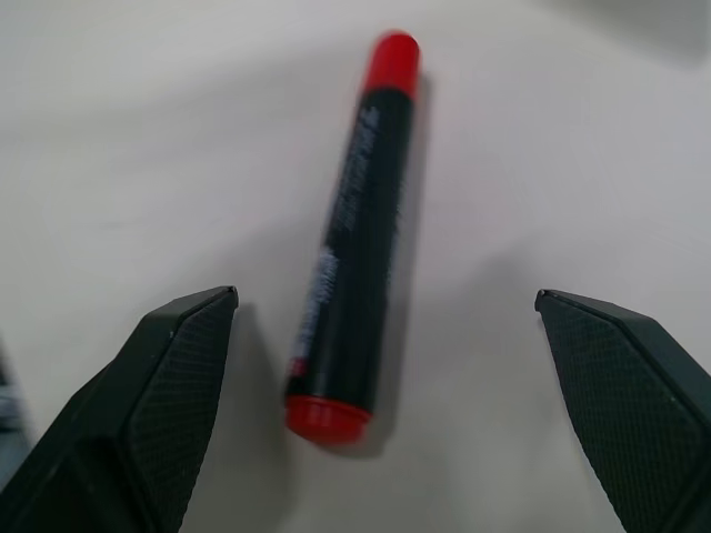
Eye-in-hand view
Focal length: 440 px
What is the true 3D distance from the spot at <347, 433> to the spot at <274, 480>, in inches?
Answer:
~0.8 in
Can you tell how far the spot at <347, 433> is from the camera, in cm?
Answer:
~8.2 cm
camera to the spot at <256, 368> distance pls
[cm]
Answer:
~9.7 cm
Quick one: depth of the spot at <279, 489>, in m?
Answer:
~0.087 m
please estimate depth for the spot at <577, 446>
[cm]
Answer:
~8.6 cm
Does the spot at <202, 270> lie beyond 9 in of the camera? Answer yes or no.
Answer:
No
